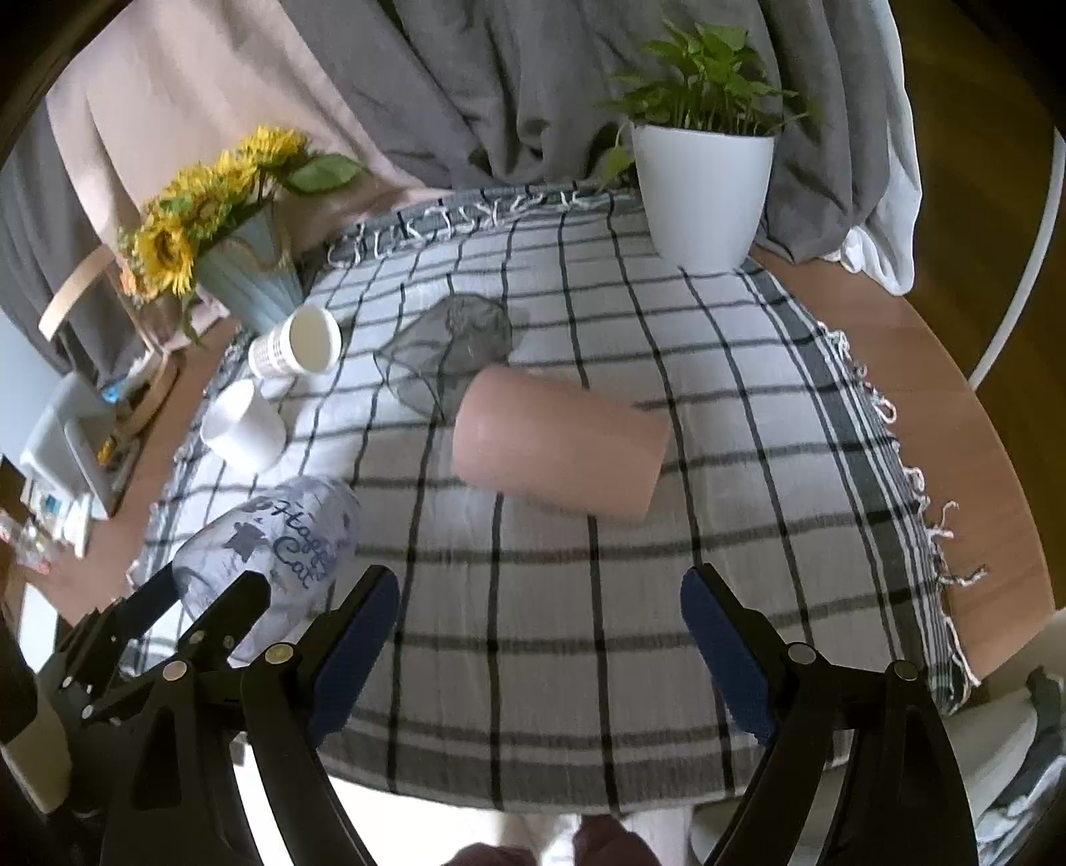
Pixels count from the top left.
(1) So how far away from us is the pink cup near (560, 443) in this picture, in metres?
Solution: 0.203 m
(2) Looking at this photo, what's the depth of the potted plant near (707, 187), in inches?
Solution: 11.1 in
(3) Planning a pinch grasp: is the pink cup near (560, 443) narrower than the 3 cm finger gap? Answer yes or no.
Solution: no
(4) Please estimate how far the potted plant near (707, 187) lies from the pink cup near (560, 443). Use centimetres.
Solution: 28.1 cm
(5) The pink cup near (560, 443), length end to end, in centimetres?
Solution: 10.7 cm
